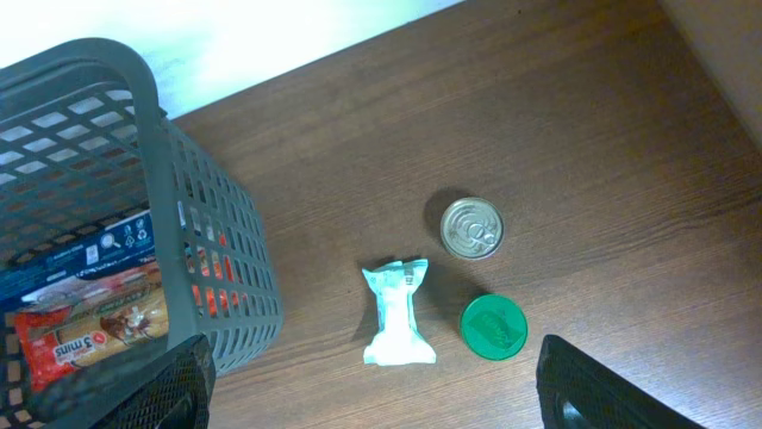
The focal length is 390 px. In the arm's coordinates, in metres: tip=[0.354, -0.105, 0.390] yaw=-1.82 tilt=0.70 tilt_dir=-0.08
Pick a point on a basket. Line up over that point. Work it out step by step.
Basket: pixel (101, 162)
Spot straight below the gripper: (424, 323)
Offset right in the image ≈ -0.338 m
Offset up in the image ≈ 0.167 m
Image right, in the arm's axes = (cos(yaw), sin(yaw)) = (cos(-1.82), sin(-1.82)) = (-0.247, -0.969)
Image up, in the arm's axes = (-sin(yaw), cos(yaw)) = (0.969, -0.247)
Move = offset right × image right + offset up × image up = -0.338 × (-0.247, -0.969) + 0.167 × (0.969, -0.247) = (0.245, 0.286) m
Goal = tip + move = (0.354, -0.105) + (0.245, 0.286) = (0.599, 0.181) m
Distance to move = √(0.245² + 0.286²) = 0.377 m
Lined up before moving (within 0.02 m)? 0.377 ≥ 0.02, so no
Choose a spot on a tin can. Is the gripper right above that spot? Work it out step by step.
Tin can: pixel (472, 221)
Spot straight below the gripper: (424, 323)
Offset right in the image ≈ 0.061 m
Offset up in the image ≈ 0.120 m
Image right, in the arm's axes = (cos(yaw), sin(yaw)) = (cos(-1.82), sin(-1.82)) = (-0.247, -0.969)
Image up, in the arm's axes = (-sin(yaw), cos(yaw)) = (0.969, -0.247)
Move = offset right × image right + offset up × image up = 0.061 × (-0.247, -0.969) + 0.120 × (0.969, -0.247) = (0.101, -0.089) m
Goal = tip + move = (0.354, -0.105) + (0.101, -0.089) = (0.455, -0.194) m
Distance to move = √(0.101² + (-0.089)²) = 0.135 m
Lined up (within 0.02 m)? 0.135 ≥ 0.02, so no
